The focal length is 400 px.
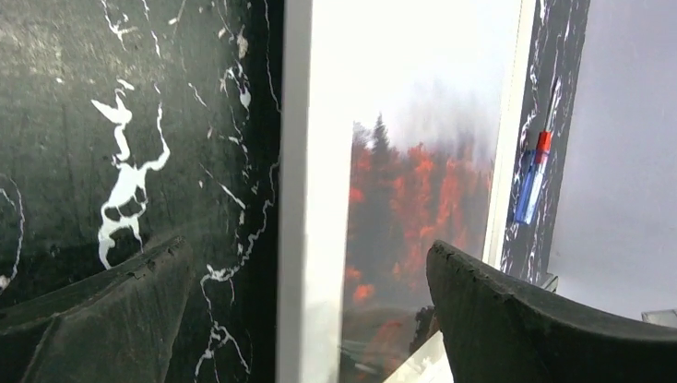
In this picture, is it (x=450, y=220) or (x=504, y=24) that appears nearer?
(x=450, y=220)

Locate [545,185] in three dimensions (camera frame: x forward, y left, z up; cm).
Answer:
(61.2, -30.8, 0.9)

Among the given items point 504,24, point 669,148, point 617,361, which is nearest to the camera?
point 617,361

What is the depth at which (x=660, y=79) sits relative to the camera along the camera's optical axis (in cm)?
63.3

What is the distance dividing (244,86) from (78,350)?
0.421 ft

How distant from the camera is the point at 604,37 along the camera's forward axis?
66.8 centimetres

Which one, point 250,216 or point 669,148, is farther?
point 669,148

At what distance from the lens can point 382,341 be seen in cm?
28.9

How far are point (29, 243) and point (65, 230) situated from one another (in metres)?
0.011

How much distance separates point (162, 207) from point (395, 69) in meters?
0.168

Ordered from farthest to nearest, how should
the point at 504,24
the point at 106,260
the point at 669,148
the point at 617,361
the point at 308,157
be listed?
the point at 669,148, the point at 504,24, the point at 308,157, the point at 106,260, the point at 617,361

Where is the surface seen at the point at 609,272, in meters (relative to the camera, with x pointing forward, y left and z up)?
(0.715, -0.472, -0.142)

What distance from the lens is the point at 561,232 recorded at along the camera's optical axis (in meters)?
0.756

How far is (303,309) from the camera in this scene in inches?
7.17

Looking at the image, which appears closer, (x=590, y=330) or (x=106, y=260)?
(x=590, y=330)

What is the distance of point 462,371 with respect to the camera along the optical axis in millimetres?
115

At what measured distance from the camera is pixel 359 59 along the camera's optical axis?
0.224 meters

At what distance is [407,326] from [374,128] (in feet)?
0.542

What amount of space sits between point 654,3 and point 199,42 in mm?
742

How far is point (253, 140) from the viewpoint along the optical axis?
0.184 m

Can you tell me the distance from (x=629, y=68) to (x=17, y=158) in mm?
796

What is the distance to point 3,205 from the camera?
114 millimetres

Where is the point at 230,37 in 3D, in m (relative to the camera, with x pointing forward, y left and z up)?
(0.166, 0.046, 0.065)
